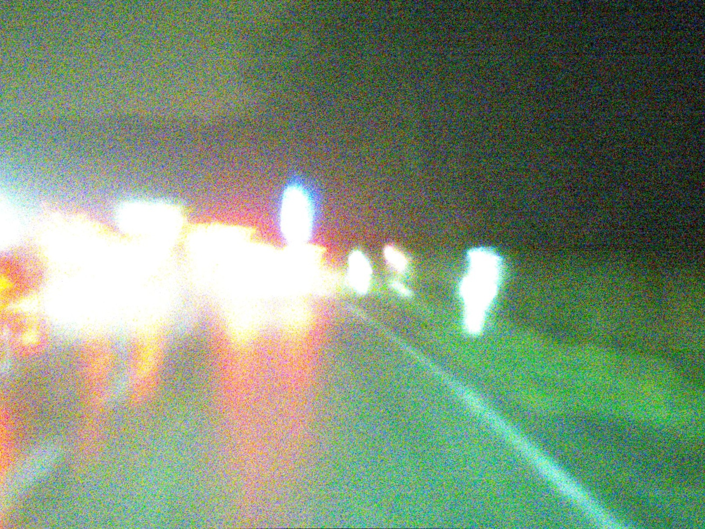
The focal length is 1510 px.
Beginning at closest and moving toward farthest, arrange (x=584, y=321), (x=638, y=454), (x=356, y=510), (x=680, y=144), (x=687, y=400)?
(x=356, y=510), (x=638, y=454), (x=687, y=400), (x=584, y=321), (x=680, y=144)

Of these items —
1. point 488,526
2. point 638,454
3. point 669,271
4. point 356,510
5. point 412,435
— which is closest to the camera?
point 488,526

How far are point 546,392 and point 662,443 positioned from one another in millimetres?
3090

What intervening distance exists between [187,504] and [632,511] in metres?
2.56

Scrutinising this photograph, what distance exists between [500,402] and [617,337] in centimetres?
927

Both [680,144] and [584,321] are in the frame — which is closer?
[584,321]

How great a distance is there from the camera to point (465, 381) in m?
16.4

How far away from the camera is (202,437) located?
11.5m

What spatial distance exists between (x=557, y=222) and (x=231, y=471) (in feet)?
71.7

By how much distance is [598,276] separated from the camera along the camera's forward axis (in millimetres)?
24854

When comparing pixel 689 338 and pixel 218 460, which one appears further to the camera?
pixel 689 338

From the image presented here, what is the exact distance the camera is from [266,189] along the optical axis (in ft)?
230

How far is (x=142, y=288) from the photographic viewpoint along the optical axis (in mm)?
36405

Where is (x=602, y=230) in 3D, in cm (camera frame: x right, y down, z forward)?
(424, -57, 2564)

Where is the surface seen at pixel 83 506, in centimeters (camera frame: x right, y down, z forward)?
(-155, 139, 870)

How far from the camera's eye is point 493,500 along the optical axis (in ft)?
29.5

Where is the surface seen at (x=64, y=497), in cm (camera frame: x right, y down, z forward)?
(-173, 139, 902)

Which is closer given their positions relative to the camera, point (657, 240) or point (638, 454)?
point (638, 454)

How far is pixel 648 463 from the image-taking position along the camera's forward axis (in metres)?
10.4

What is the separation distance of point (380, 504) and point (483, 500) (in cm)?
69

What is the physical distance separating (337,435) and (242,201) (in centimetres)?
5876

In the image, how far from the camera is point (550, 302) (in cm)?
2767

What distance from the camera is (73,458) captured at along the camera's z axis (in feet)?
34.3
